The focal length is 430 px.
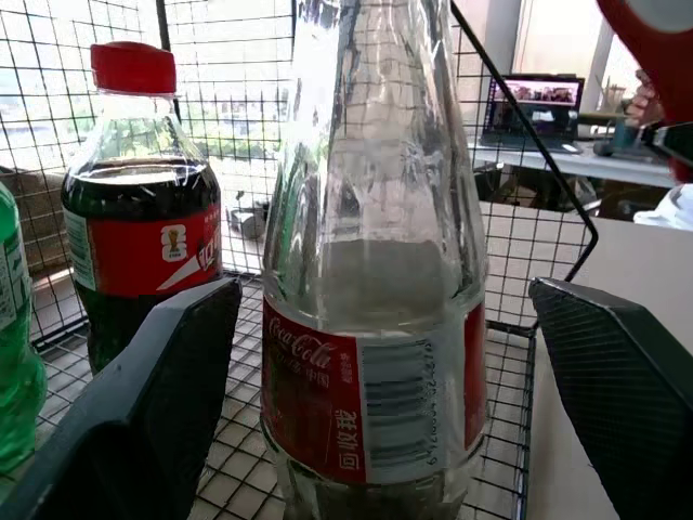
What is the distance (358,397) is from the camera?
81mm

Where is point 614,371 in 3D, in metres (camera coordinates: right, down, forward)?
(0.043, 0.018, 0.069)

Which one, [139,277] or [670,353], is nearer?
[670,353]

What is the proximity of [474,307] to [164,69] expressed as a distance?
145 mm

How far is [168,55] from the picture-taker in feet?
0.533

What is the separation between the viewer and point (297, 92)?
0.292 ft

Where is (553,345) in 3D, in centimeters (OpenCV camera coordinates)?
(4.3, 1.8, 8.9)

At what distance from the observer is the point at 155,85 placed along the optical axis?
160mm

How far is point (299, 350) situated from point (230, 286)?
0.024 m

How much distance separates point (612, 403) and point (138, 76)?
6.78 inches

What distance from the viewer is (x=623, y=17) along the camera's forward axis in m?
0.125

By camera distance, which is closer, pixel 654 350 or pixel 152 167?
pixel 654 350

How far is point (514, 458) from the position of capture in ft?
0.598

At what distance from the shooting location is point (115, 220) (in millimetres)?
159

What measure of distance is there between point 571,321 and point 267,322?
6.1 centimetres

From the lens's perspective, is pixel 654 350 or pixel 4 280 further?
pixel 4 280

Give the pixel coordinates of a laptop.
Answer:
[536,106]

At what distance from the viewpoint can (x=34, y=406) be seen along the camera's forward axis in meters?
0.171
